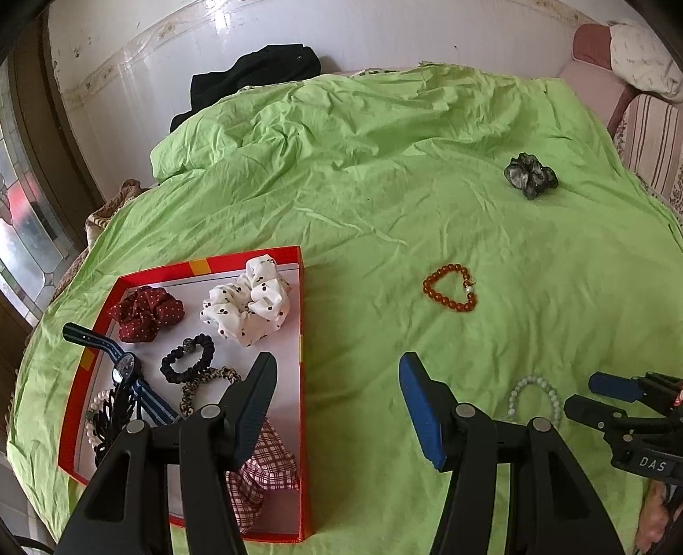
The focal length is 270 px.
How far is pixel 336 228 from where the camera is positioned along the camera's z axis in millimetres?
342

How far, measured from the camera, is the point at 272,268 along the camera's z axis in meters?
0.237

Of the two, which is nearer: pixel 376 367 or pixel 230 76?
pixel 376 367

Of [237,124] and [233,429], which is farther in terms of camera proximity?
[237,124]

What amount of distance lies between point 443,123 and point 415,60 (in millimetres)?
380

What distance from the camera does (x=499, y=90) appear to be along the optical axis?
40.1 centimetres

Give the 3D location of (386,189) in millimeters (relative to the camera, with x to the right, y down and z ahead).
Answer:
(68, -132, 389)

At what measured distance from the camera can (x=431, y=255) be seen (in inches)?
11.34

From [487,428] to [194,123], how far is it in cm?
66.0

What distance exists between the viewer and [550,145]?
0.385 metres

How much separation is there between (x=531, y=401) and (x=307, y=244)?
0.292m

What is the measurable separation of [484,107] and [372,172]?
11.29 inches

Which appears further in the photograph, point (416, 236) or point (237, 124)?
point (237, 124)

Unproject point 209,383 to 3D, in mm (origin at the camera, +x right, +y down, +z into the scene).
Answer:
(-112, 89, 197)

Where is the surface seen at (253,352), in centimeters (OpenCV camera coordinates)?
(-7.7, 6.5, 22.2)

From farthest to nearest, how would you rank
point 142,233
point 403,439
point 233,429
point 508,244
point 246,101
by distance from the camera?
point 246,101, point 142,233, point 508,244, point 403,439, point 233,429

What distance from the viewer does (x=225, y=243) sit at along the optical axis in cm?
35.4

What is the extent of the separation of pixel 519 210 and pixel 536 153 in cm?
21.5

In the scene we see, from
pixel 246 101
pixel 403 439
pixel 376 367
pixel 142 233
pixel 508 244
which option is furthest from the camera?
pixel 246 101

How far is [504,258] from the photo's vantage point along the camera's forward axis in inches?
10.58

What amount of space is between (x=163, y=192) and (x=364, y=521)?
0.605 metres

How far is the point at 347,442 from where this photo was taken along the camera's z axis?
0.166 meters

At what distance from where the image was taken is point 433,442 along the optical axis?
65mm
